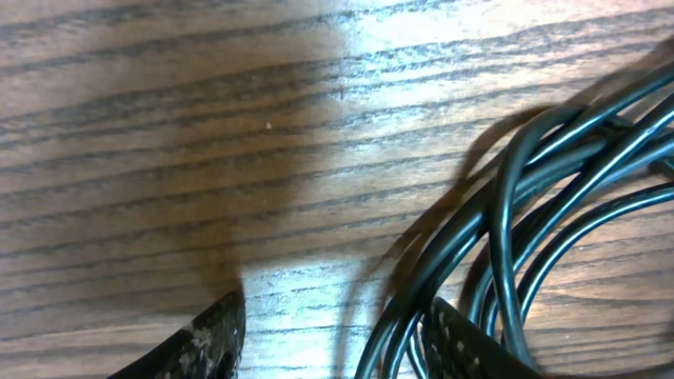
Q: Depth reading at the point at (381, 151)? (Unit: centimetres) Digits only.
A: 8.8
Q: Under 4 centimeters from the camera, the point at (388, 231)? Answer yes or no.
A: No.
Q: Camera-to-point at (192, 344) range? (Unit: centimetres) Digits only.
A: 6.5
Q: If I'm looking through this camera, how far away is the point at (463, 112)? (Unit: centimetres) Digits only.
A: 8.8
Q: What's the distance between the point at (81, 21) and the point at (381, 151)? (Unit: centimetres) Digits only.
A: 7.2
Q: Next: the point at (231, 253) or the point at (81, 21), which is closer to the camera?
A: point at (81, 21)
